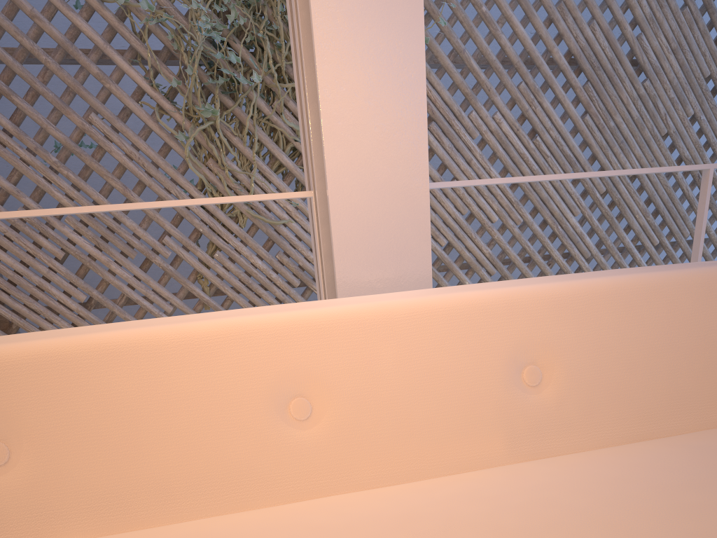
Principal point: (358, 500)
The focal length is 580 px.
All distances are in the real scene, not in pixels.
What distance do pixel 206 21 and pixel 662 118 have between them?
2.07m

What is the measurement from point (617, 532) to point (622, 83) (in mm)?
3034

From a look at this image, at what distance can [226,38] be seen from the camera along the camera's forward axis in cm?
196

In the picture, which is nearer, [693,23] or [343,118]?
[343,118]

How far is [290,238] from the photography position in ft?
7.44

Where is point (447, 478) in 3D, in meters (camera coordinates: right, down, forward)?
(0.08, -0.02, 0.50)

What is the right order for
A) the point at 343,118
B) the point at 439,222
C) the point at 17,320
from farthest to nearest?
the point at 439,222
the point at 17,320
the point at 343,118

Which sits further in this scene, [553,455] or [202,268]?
[202,268]

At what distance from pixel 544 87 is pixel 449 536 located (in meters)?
2.86

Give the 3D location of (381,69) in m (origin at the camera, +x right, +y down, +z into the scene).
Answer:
(0.03, -0.57, 0.76)

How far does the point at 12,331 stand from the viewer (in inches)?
82.5

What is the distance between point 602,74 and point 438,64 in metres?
0.74

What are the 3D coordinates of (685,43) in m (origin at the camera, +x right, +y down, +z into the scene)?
(1.46, -2.04, 2.57)

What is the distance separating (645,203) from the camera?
2855 mm

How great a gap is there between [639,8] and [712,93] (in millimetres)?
624

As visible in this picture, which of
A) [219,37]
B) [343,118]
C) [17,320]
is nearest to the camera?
[343,118]

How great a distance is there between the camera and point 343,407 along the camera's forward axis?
50 cm

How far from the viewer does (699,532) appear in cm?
36

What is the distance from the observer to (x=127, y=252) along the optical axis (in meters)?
2.09

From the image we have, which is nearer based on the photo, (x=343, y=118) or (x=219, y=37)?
(x=343, y=118)

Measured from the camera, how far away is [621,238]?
9.22ft

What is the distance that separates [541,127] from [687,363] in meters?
2.44

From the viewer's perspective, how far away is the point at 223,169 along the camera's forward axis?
2.11 metres
